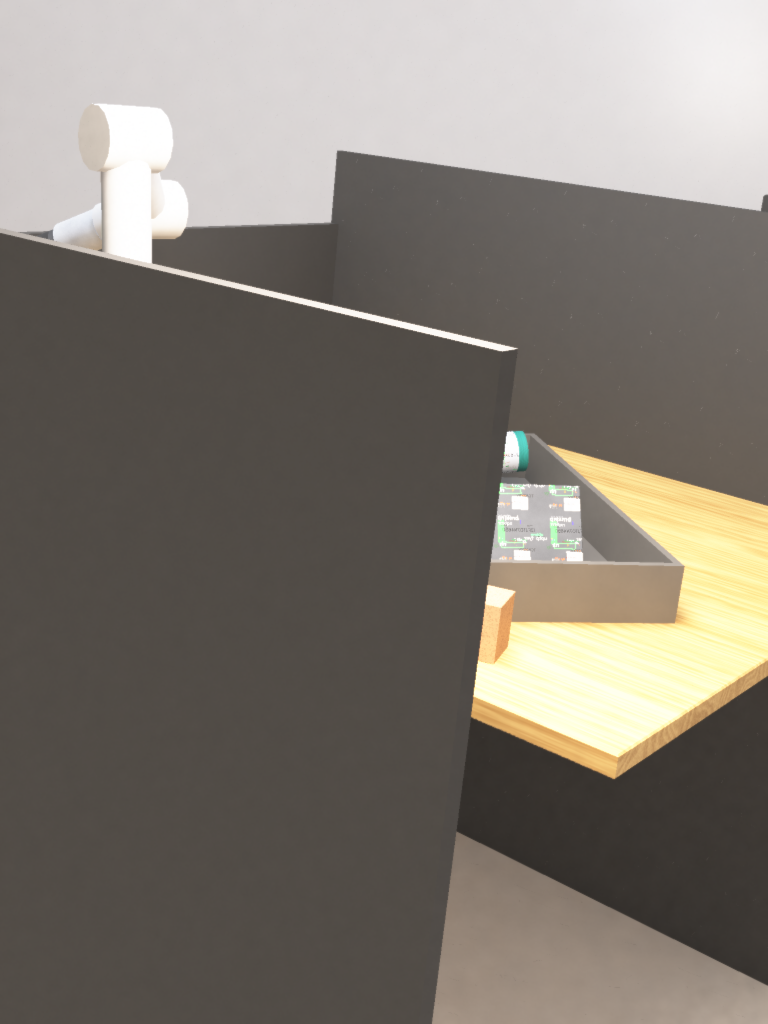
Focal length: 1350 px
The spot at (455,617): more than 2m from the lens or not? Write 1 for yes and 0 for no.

0

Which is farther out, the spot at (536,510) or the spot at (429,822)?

The spot at (536,510) is deeper.

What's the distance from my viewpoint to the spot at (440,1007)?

Approximately 2.21m.

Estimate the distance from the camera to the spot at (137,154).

1.69m from the camera.

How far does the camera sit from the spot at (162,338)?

Maybe 1.15m.

